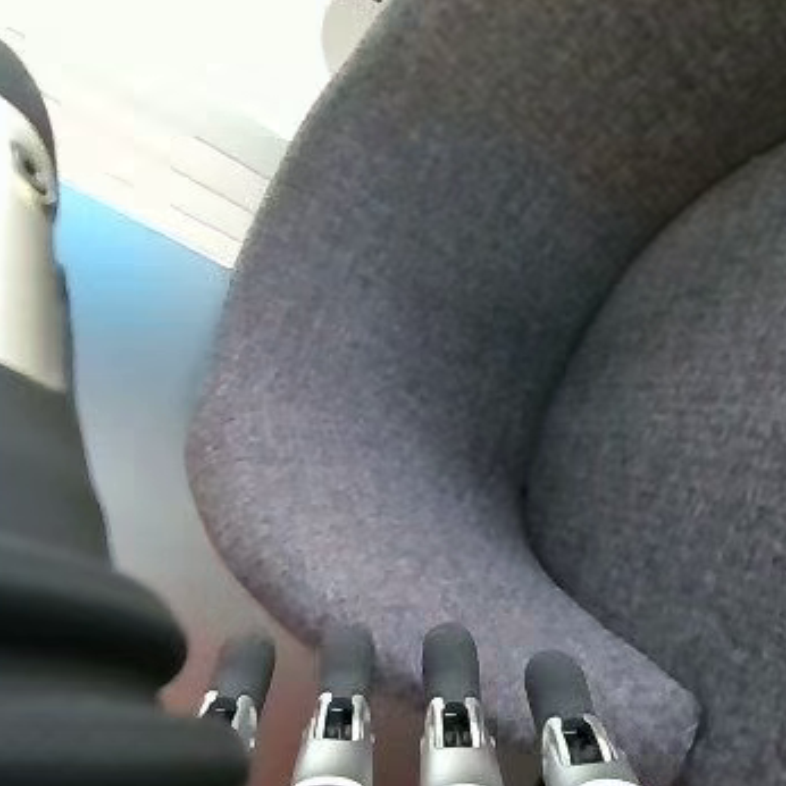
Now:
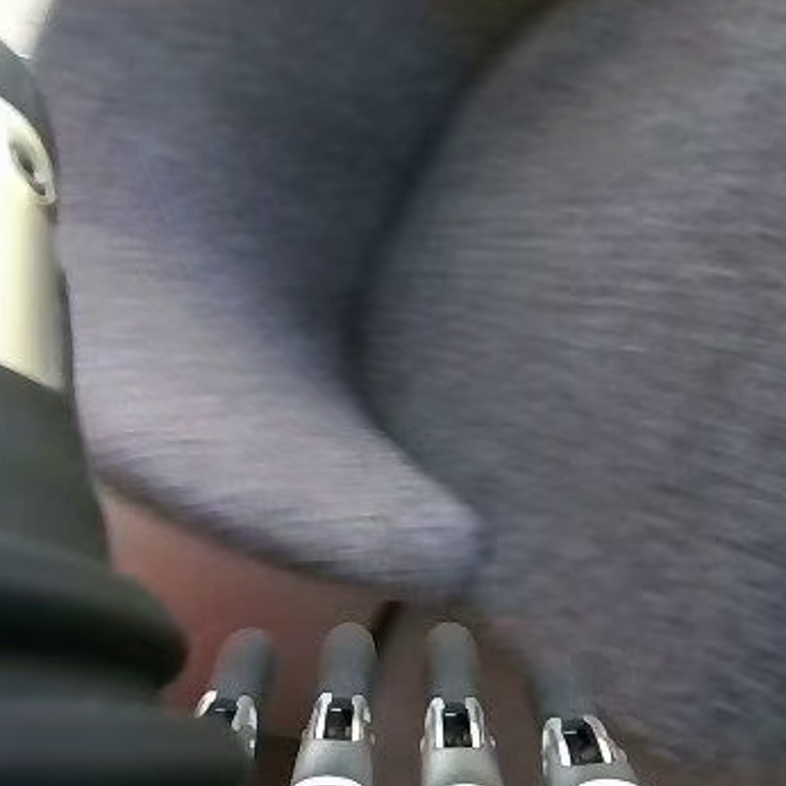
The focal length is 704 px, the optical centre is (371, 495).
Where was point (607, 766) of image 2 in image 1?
on the gripper
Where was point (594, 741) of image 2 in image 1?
on the gripper
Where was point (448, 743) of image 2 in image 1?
on the gripper
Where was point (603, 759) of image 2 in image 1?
on the gripper
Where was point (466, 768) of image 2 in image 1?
on the gripper
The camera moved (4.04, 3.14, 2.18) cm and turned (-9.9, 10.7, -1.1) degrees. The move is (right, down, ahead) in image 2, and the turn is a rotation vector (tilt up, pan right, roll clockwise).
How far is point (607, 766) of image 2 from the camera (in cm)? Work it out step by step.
Same point in image 1: it moves with the camera, so can't triangulate
Estimated depth ~ 11.5 cm
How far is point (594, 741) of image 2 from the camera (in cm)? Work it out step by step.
Same point in image 1: it moves with the camera, so can't triangulate
Estimated depth ~ 12.2 cm
